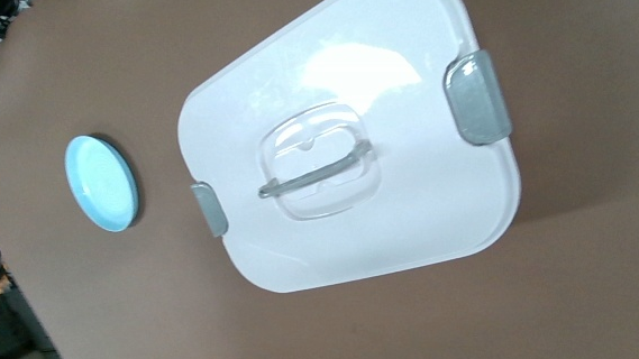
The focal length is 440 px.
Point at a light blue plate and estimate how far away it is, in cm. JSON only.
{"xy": [101, 181], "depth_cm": 82.3}
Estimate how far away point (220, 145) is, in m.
0.449
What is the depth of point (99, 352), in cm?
111.5
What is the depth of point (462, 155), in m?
0.340
